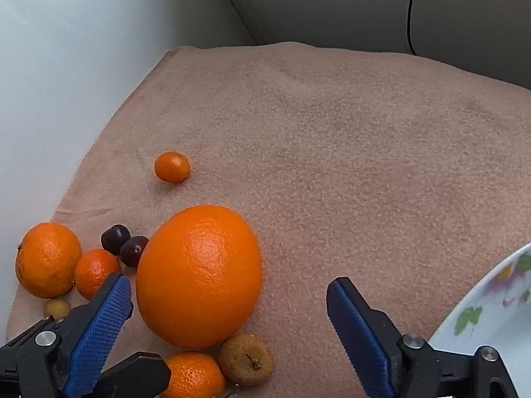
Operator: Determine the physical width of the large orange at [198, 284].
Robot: Around 5.8 centimetres, I'd say.
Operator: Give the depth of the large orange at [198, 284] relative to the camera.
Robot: Maybe 11.9 centimetres.
